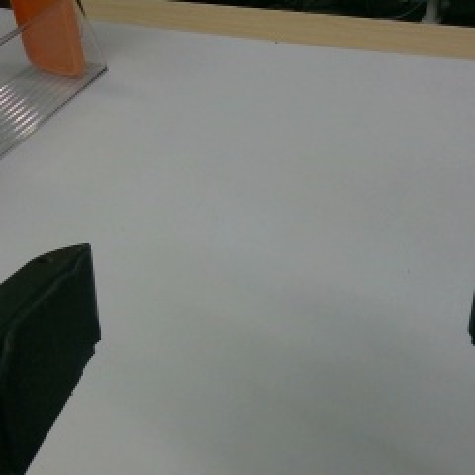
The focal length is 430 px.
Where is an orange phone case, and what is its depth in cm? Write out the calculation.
Pixel: (42, 34)
Edges: (22, 41), (79, 34)
Apparent size = sqrt((79 - 22)^2 + (41 - 34)^2) = 57 px
Real size ≈ 5.1 cm
Distance = focal length * real size / apparent size = 430 * 5.1 / 57 = 38.5 cm
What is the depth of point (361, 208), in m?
0.261
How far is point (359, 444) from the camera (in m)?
0.184
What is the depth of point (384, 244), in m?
0.243
